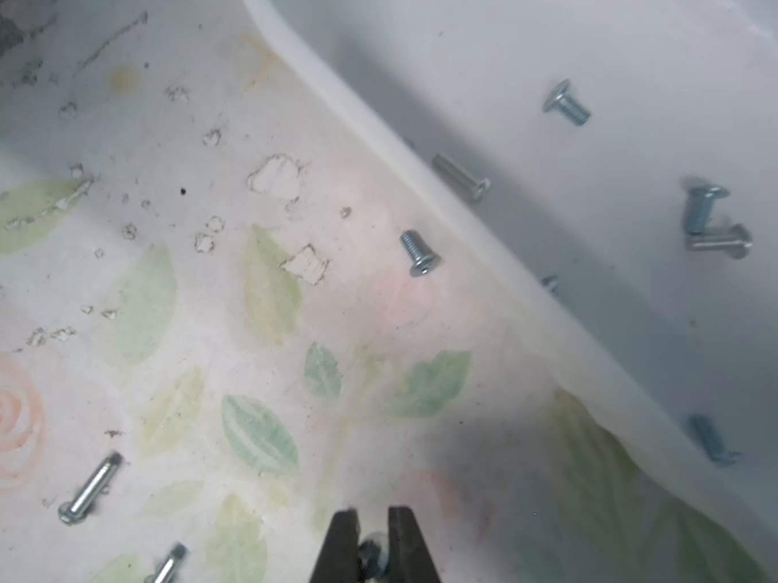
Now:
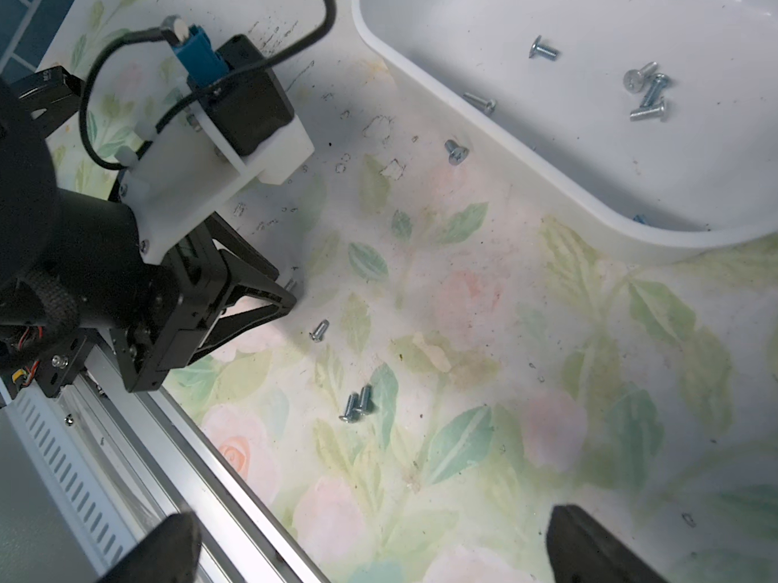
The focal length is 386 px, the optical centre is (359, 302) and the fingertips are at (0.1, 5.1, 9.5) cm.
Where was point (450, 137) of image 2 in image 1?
[411, 226]
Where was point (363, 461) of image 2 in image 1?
out of view
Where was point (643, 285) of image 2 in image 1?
[696, 519]
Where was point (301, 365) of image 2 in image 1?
out of view
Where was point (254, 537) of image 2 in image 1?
out of view
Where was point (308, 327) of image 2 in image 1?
[144, 557]
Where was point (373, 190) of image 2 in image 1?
[270, 297]
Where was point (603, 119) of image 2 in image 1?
[650, 241]
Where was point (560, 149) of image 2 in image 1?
[585, 284]
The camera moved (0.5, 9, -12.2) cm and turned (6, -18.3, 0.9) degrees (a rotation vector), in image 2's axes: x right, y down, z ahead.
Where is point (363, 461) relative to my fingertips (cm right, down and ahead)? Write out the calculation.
In image 1: out of view, so can't triangulate
Depth by eye ≈ 24.5 cm
Right of the camera ≈ 0.2 cm
Down from the camera ≈ 9.4 cm
From the fingertips = (right, down, depth) - fingertips = (0.2, 9.4, 24.5) - (0.1, 5.1, 9.5) = (0.1, 4.3, 15.0) cm
Between the fingers? no
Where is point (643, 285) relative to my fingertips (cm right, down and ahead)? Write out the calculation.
In image 1: (696, 519)
Lens distortion: small
With the camera's turn undone = (696, 519) rotated by (-6, 18.3, -0.9) degrees = (1080, 700)
Disparity in x = 1080 - 643 = 437 px
Pixels from centre = 1080 - 359 = 721 px
Depth = (focal length · move right - pixels from centre · move ahead) / disparity = (386 · 0.5 - 721 · (-12.2)) / 437 = (193 - (-8796.2)) / 437 = 8989.2 / 437 = 20.6 cm
Right of the camera = (x - centre x) · depth / focal length = (643 - 359) · 20.6 / 386 = 15.2 cm
Down from the camera = (y - centre y) · depth / focal length = (285 - 302) · 20.6 / 386 = -0.9 cm
From the fingertips = (right, down, depth) - fingertips = (15.2, -0.9, 20.6) - (0.1, 5.1, 9.5) = (15.1, -6.0, 11.1) cm
Between the fingers? no
